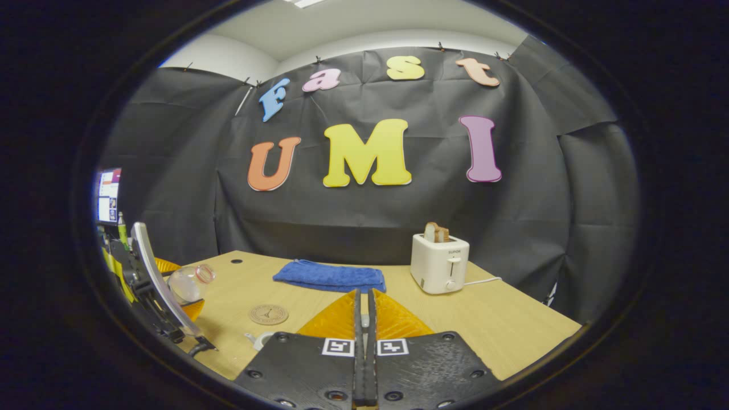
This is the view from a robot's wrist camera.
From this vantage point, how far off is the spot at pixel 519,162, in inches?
19.6

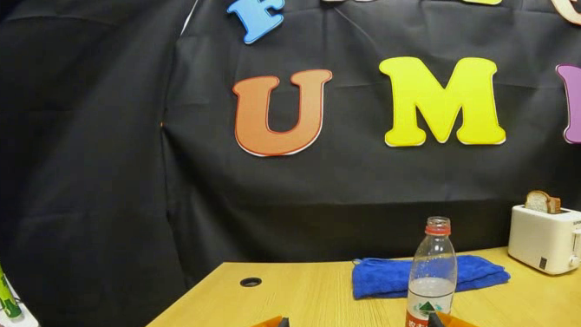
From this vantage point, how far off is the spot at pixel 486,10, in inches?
23.9

